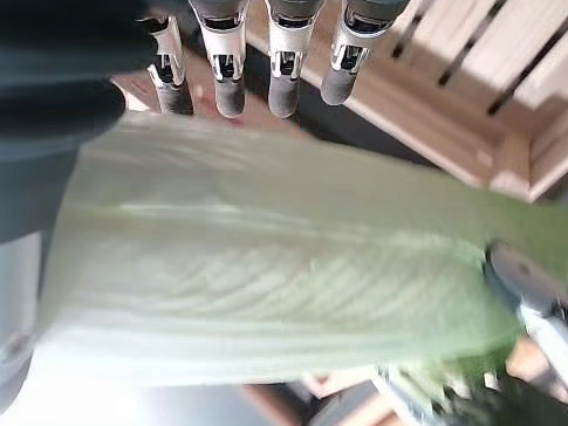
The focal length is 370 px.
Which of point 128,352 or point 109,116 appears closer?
point 109,116

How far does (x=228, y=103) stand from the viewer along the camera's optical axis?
6.88 inches

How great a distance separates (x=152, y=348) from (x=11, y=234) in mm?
50

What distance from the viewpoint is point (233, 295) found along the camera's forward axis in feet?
0.340

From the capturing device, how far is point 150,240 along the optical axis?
95mm

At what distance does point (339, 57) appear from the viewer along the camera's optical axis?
5.52 inches

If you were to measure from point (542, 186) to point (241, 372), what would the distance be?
1.497 ft

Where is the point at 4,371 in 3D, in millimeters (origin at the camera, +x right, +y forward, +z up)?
(-58, 75, -33)

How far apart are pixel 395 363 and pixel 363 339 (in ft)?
0.080

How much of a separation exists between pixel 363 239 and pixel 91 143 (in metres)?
0.092

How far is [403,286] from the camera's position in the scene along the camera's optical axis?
140 millimetres

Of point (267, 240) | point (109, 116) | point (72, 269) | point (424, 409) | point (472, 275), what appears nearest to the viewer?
point (109, 116)

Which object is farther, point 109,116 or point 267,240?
point 267,240

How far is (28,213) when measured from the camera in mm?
61

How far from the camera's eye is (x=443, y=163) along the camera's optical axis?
0.488m

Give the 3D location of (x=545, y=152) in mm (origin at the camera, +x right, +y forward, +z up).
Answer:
(344, 513, 80)

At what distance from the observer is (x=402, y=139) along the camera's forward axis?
0.498 metres

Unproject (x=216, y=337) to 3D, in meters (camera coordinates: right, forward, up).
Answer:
(-0.019, 0.104, -0.035)

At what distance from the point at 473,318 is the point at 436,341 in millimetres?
20

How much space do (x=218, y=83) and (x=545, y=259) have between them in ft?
0.564

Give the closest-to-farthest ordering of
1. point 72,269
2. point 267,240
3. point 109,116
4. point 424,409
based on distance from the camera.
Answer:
point 109,116 < point 72,269 < point 267,240 < point 424,409

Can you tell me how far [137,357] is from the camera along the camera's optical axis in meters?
0.096

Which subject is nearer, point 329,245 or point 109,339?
point 109,339
